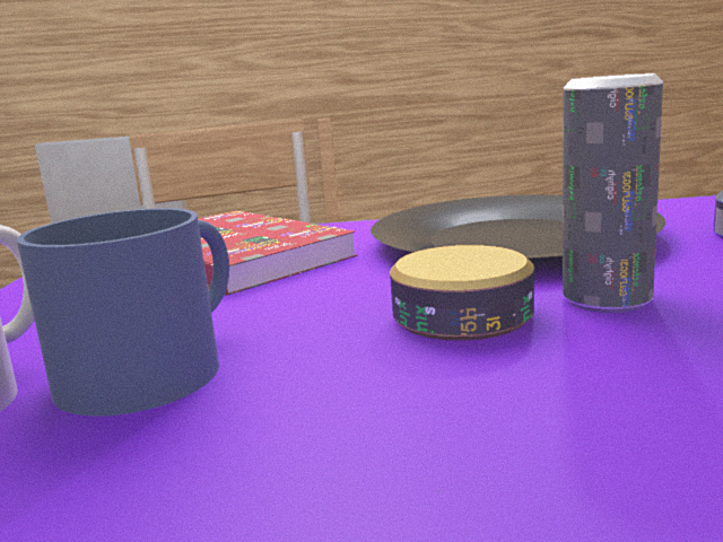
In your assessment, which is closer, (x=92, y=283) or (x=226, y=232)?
(x=92, y=283)

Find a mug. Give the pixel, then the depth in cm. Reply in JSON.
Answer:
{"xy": [124, 307], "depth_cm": 30.9}

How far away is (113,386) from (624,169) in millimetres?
288

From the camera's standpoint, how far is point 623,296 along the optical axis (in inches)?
15.41

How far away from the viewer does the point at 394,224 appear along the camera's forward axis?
615 millimetres

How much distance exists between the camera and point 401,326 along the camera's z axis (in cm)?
40.4

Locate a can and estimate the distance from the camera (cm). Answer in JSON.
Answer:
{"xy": [610, 191], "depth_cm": 37.6}

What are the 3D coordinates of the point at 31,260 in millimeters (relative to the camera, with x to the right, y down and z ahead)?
(-151, -5, 309)

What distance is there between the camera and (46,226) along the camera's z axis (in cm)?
35.2

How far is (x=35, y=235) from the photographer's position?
34.3cm

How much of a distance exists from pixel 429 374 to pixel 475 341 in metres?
0.048

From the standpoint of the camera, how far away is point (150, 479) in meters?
0.265

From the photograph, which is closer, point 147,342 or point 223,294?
point 147,342

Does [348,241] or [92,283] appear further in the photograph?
[348,241]

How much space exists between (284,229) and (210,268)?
0.109 meters

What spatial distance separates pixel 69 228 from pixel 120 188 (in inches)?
62.79

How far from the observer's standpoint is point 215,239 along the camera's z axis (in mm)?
399

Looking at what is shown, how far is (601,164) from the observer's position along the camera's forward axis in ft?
1.227

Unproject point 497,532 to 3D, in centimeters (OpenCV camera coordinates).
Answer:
(4.4, 8.5, 21.9)
